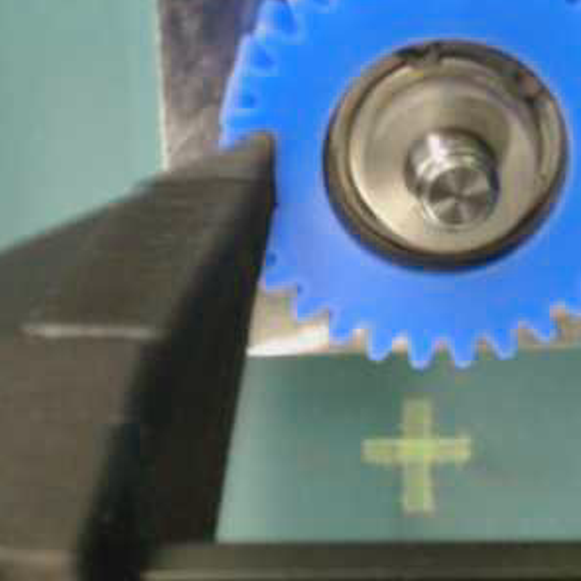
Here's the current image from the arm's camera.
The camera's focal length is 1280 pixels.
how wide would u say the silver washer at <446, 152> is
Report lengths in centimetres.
approximately 3 centimetres
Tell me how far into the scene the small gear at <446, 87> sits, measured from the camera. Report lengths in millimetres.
approximately 180 millimetres
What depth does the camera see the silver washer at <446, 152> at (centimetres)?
approximately 17 centimetres
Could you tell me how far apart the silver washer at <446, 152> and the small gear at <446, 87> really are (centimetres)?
approximately 1 centimetre
